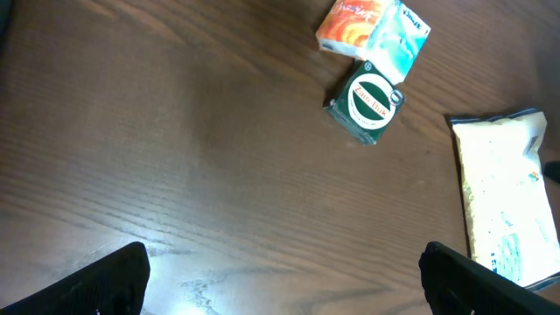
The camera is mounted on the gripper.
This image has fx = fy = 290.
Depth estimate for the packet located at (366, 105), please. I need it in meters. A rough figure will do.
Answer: That's 0.28 m.
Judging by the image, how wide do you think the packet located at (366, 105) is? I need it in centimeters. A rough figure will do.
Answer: My estimate is 6 cm.
